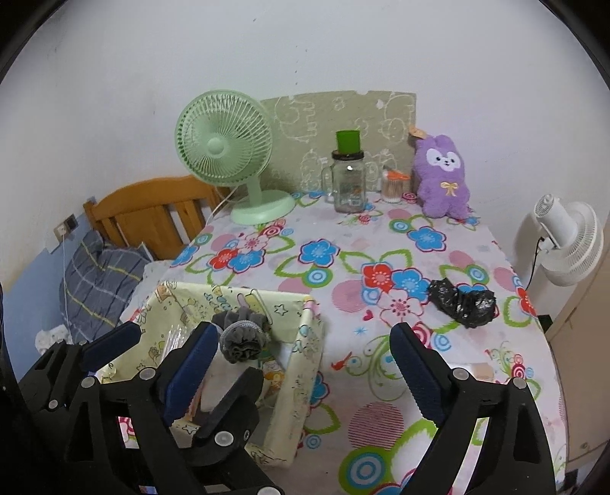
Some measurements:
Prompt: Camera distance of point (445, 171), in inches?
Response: 17.2

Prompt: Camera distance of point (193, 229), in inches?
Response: 31.7

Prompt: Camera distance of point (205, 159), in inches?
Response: 16.3

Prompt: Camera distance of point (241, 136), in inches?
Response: 15.2

